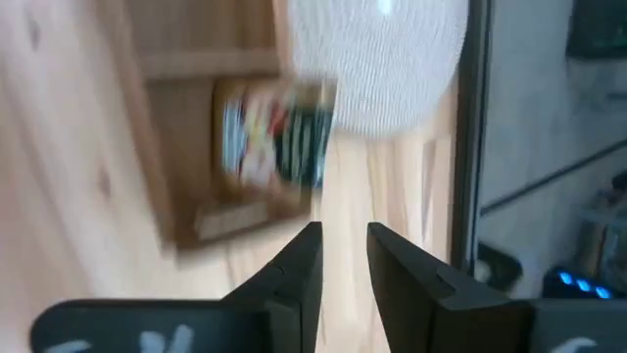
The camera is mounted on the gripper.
Prompt: Say how far the tool tip is from the dark green label at x=302, y=147. Roughly is fine.
Response: About 60 millimetres.

